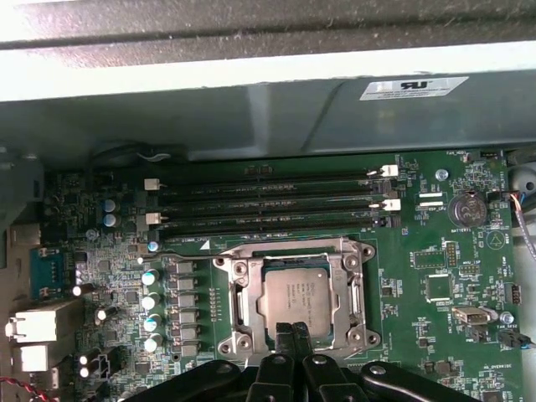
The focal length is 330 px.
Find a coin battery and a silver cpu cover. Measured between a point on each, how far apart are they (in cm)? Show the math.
Coin battery: pixel (466, 210), depth ≈ 20.8 cm
Silver cpu cover: pixel (240, 295), depth ≈ 20.6 cm
Gap in the image plane ≈ 15.2 cm
Depth gap = 20.8 − 20.6 = 0.2 cm
Distance = √(gap in the image plane² + depth gap²) = √(15.2² + 0.2²) = 15.2 cm
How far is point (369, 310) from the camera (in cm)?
21.2
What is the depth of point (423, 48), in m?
0.065
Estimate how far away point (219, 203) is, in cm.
21.2
